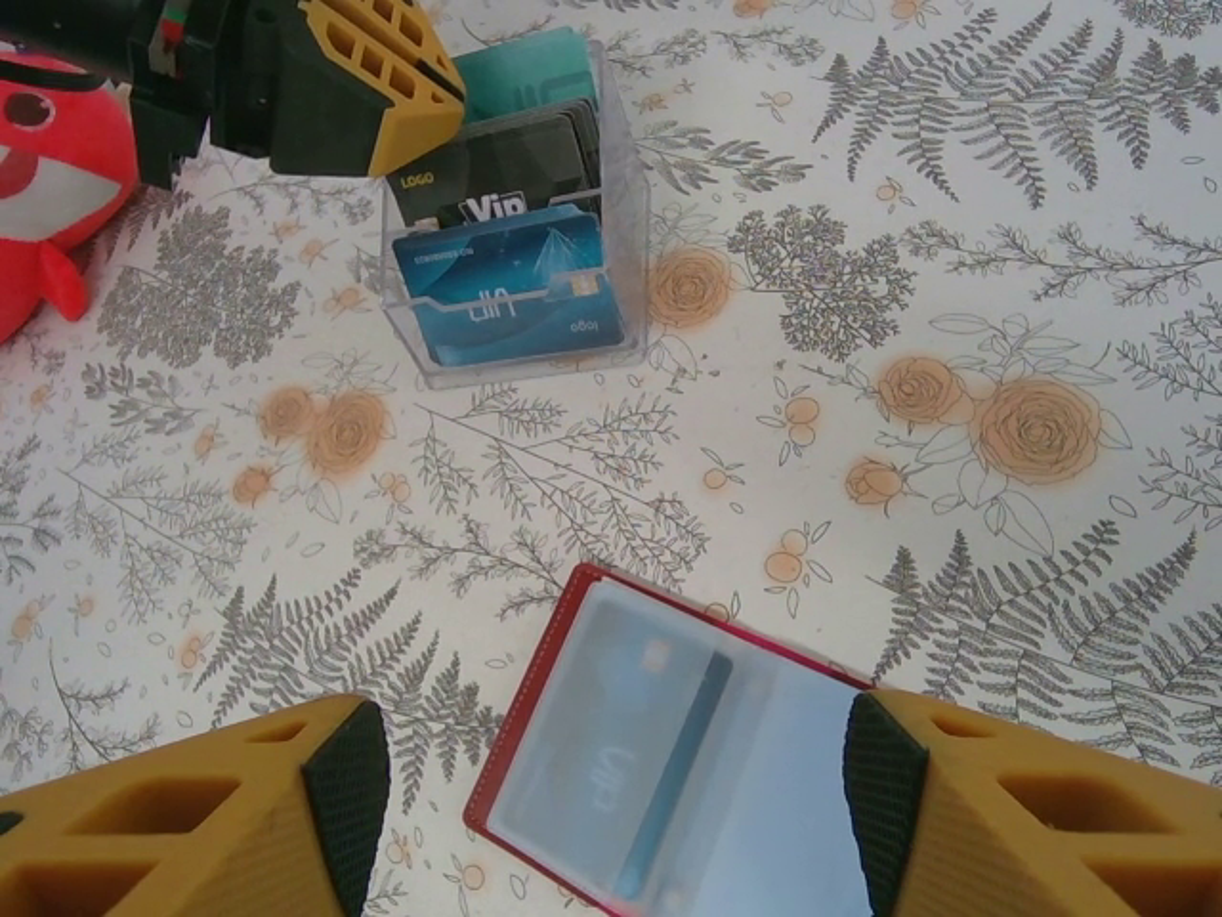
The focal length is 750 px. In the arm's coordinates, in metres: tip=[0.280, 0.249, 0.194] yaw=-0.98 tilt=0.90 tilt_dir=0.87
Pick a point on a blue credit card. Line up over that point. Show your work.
Blue credit card: at (541, 256)
Where the gripper would land: (791, 756)
Error right in the image ≈ -0.076 m
Error up in the image ≈ 0.188 m
Image right, in the arm's axes = (cos(yaw), sin(yaw)) = (cos(-0.98), sin(-0.98)) = (0.557, -0.830)
Image up, in the arm's axes = (-sin(yaw), cos(yaw)) = (0.830, 0.557)
Move = error right × image right + error up × image up = -0.076 × (0.557, -0.830) + 0.188 × (0.830, 0.557) = (0.114, 0.168) m
Goal = tip + move = (0.280, 0.249) + (0.114, 0.168) = (0.394, 0.417) m
Distance to move = √(0.114² + 0.168²) = 0.203 m
Lined up before moving (within 0.02 m)? 0.203 ≥ 0.02, so no
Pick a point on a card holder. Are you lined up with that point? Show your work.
Card holder: at (659, 774)
Where the gripper would land: (791, 756)
Error right in the image ≈ -0.044 m
Error up in the image ≈ -0.005 m
Image right, in the arm's axes = (cos(yaw), sin(yaw)) = (cos(-0.98), sin(-0.98)) = (0.557, -0.830)
Image up, in the arm's axes = (-sin(yaw), cos(yaw)) = (0.830, 0.557)
Move = error right × image right + error up × image up = -0.044 × (0.557, -0.830) + (-0.005) × (0.830, 0.557) = (-0.029, 0.034) m
Goal = tip + move = (0.280, 0.249) + (-0.029, 0.034) = (0.251, 0.283) m
Distance to move = √((-0.029)² + 0.034²) = 0.045 m
Lined up (within 0.02 m)? 0.045 ≥ 0.02, so no
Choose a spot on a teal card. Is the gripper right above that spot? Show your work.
Teal card: at (545, 67)
Where the gripper would land: (791, 756)
Error right in the image ≈ -0.065 m
Error up in the image ≈ 0.262 m
Image right, in the arm's axes = (cos(yaw), sin(yaw)) = (cos(-0.98), sin(-0.98)) = (0.557, -0.830)
Image up, in the arm's axes = (-sin(yaw), cos(yaw)) = (0.830, 0.557)
Move = error right × image right + error up × image up = -0.065 × (0.557, -0.830) + 0.262 × (0.830, 0.557) = (0.181, 0.200) m
Goal = tip + move = (0.280, 0.249) + (0.181, 0.200) = (0.461, 0.449) m
Distance to move = √(0.181² + 0.200²) = 0.270 m
Lined up (within 0.02 m)? 0.270 ≥ 0.02, so no
